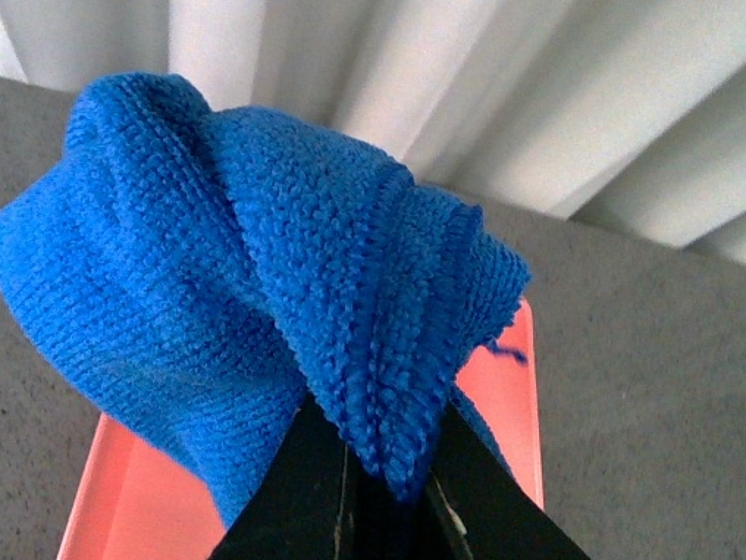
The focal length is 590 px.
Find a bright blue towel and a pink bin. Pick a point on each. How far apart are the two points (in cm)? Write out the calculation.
Bright blue towel: pixel (245, 281), depth ≈ 8.7 cm
Pink bin: pixel (149, 515), depth ≈ 37.4 cm
Gap in the image plane ≈ 19.9 cm
Depth gap = 37.4 - 8.7 = 28.7 cm
Straight-line distance = sqrt(gap in the image plane^2 + depth gap^2) = sqrt(19.9^2 + 28.7^2) = 34.9 cm
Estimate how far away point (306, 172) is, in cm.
8.9
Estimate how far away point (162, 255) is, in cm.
8.8
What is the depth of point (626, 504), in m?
0.44
